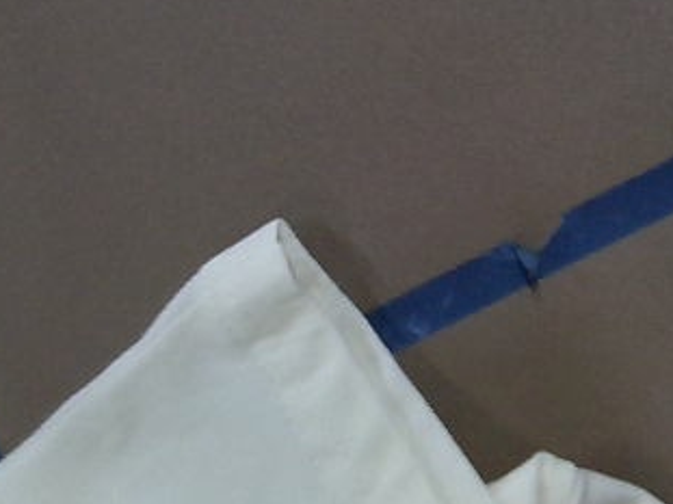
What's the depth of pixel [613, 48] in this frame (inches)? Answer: 7.6
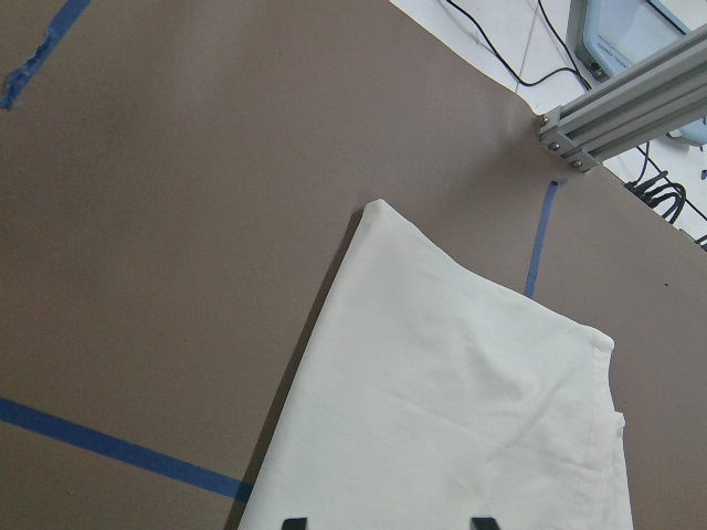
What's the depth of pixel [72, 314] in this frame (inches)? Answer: 10.9
